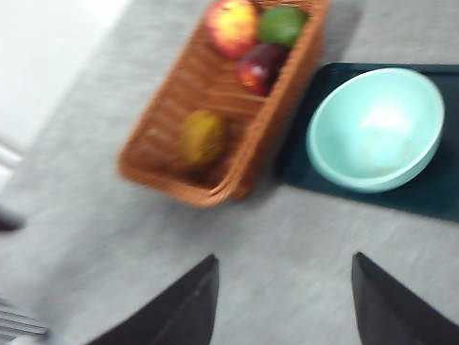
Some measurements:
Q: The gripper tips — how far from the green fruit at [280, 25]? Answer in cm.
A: About 42.4cm from the green fruit at [280, 25].
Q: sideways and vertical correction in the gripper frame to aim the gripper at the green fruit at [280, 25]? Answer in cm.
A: The gripper should go 0.3cm left and 4.5cm up.
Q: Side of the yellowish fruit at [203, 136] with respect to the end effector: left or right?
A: Easy: left.
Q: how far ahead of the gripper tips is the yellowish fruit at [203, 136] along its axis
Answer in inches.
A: Approx. 14.0in.
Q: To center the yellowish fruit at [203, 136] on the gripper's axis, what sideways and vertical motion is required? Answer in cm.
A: Shift 9.0cm left and 7.1cm down.
